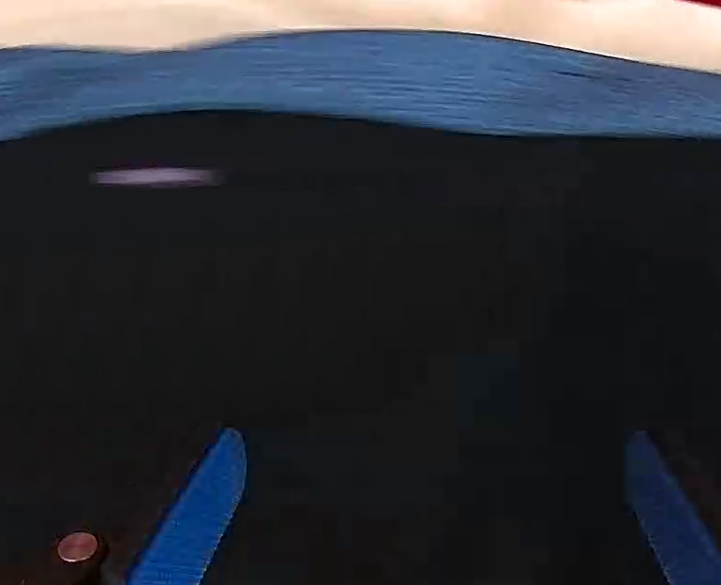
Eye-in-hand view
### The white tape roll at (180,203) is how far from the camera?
not found

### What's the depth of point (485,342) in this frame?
roughly 16.5 cm

